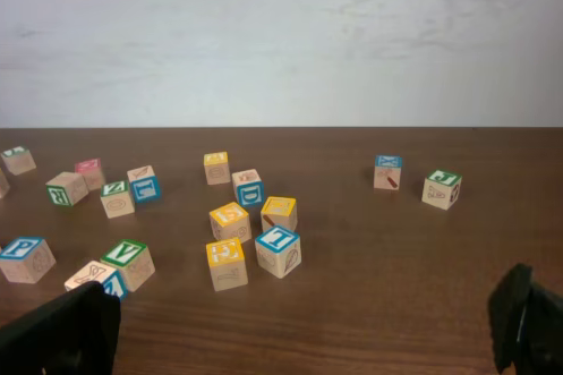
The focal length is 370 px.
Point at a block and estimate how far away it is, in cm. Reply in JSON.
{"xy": [227, 261], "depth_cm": 31.1}
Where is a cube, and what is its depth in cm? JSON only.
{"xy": [276, 243], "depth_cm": 32.7}
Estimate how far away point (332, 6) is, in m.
0.532
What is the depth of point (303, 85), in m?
0.597
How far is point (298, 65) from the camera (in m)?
0.582
